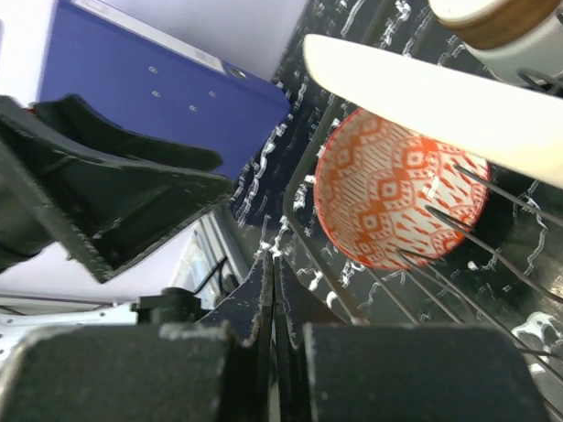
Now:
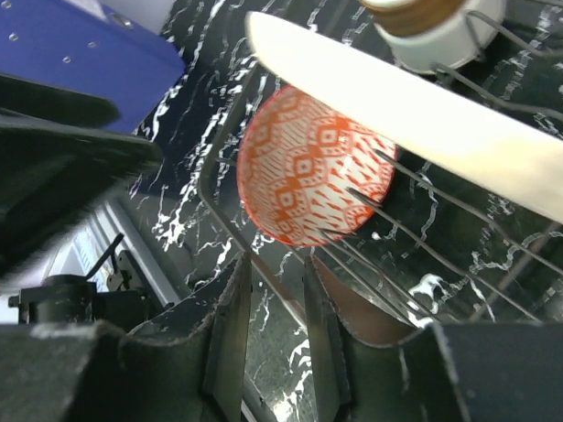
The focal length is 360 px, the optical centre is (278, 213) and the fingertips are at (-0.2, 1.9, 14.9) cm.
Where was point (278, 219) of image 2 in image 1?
[359, 240]
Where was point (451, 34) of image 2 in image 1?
[548, 39]
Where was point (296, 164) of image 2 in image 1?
[380, 187]
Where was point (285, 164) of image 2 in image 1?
[369, 187]
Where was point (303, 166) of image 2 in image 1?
[388, 189]
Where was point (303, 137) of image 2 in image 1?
[387, 160]
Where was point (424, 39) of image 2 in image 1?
[514, 49]
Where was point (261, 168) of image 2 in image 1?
[343, 190]
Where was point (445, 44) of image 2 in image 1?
[541, 50]
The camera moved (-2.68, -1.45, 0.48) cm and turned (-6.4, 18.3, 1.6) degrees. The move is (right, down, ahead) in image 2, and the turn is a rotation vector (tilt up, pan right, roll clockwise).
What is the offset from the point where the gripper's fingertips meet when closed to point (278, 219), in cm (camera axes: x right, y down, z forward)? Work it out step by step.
Same point in image 1: (359, 240)
Lens distortion: small
Corrected for the turn = (359, 240) rotated by (6.4, -18.3, -1.6) degrees = (243, 199)
Parallax in x = 243 - 278 = -35 px
Pixels from centre = 243 - 278 = -35 px
Depth = (focal length * move right - pixels from centre * move ahead) / parallax = (360 * (-2.68) - (-35) * 0.48) / (-35) = (-964.8 - (-16.8)) / (-35) = -948 / (-35) = 27.1 cm
Right of the camera = (x - centre x) * depth / focal length = (278 - 278) * 27.1 / 360 = 0.0 cm
Down from the camera = (y - centre y) * depth / focal length = (219 - 213) * 27.1 / 360 = 0.5 cm
From the fingertips = (right, down, depth) - fingertips = (0.0, 0.5, 27.1) - (-0.2, 1.9, 14.9) = (0.2, -1.4, 12.2) cm
Between the fingers? no
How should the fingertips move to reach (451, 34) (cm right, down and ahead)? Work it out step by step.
Same point in image 1: (548, 39)
Lens distortion: small
Corrected for the turn = (548, 39) rotated by (6.4, -18.3, -1.6) degrees = (404, 14)
Parallax in x = 404 - 451 = -47 px
Pixels from centre = 404 - 278 = 126 px
Depth = (focal length * move right - pixels from centre * move ahead) / parallax = (360 * (-2.68) - 126 * 0.48) / (-47) = (-964.8 - 60.48) / (-47) = -1025.28 / (-47) = 21.8 cm
Right of the camera ≈ 10.7 cm
Down from the camera ≈ -11.0 cm
From the fingertips = (right, down, depth) - fingertips = (10.7, -11.0, 21.8) - (-0.2, 1.9, 14.9) = (10.9, -12.9, 6.9) cm
Between the fingers? no
